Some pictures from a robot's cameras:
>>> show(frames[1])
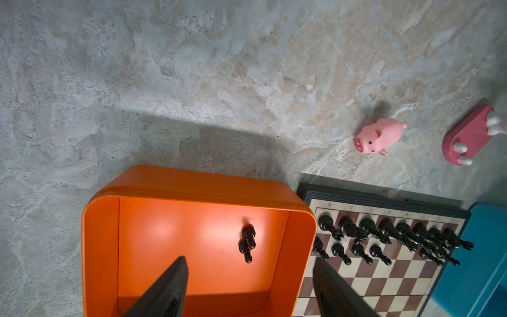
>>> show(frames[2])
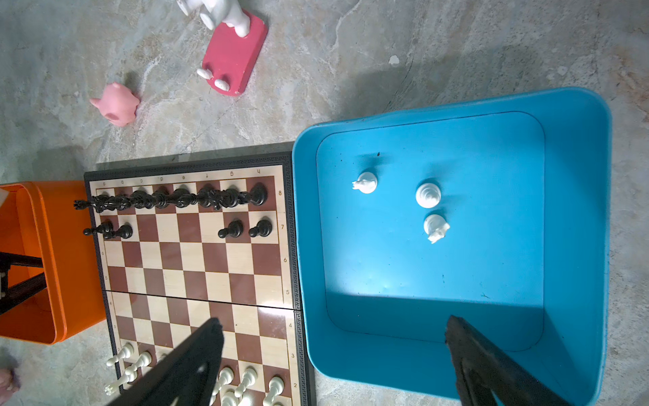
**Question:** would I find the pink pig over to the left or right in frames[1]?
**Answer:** right

